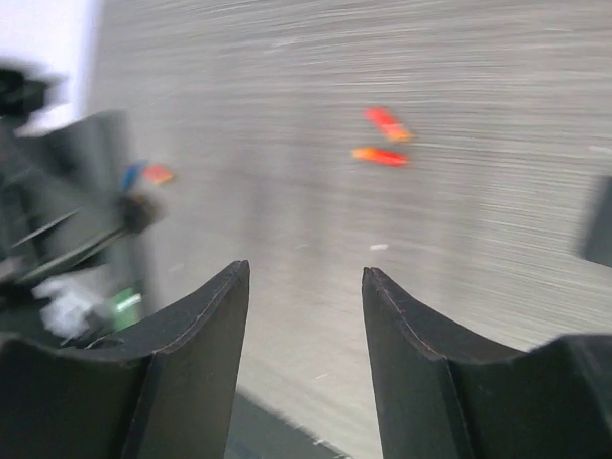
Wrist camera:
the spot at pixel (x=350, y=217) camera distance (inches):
14.0
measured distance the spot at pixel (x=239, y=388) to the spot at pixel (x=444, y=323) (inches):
14.9
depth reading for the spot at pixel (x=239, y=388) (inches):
16.7
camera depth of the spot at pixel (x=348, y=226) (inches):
14.0
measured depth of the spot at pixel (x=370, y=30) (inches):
13.8
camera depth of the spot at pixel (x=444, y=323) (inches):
3.6
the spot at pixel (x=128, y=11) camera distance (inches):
22.7
